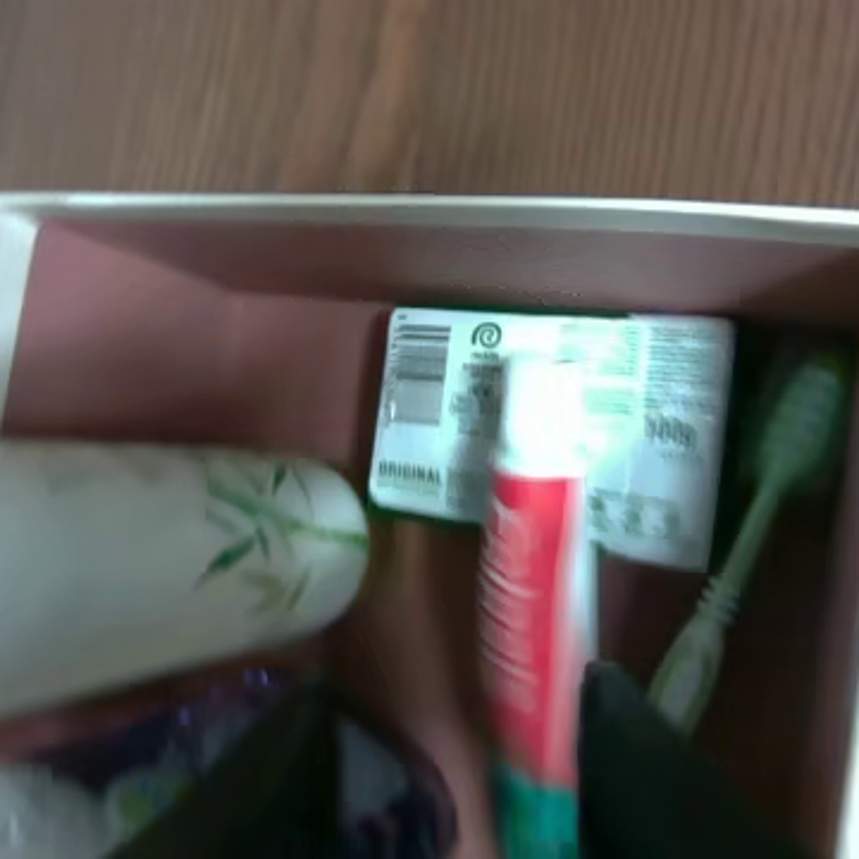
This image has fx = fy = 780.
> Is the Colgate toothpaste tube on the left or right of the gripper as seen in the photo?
right
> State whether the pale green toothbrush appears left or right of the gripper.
right
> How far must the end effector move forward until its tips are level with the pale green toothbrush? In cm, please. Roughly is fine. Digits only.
8
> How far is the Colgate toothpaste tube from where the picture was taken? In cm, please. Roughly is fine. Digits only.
16
